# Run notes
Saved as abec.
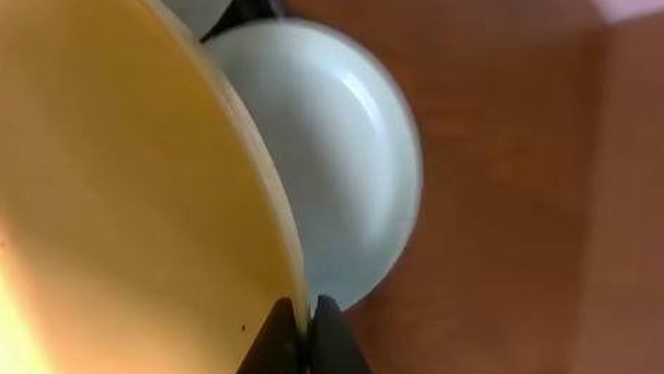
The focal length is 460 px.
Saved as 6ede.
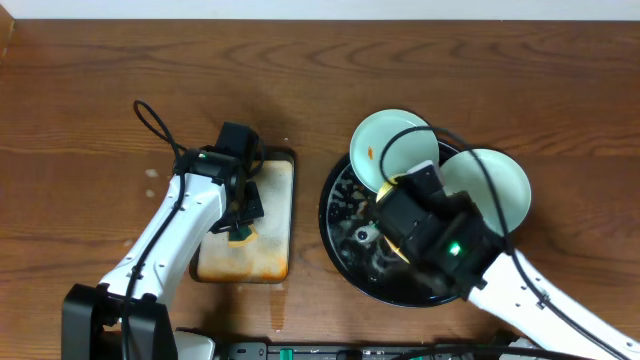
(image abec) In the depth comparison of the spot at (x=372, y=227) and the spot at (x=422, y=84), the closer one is the spot at (x=372, y=227).
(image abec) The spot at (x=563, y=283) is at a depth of 24 inches.
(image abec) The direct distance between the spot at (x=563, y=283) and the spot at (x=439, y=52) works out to 14 inches.
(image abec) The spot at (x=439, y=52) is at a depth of 17 inches.
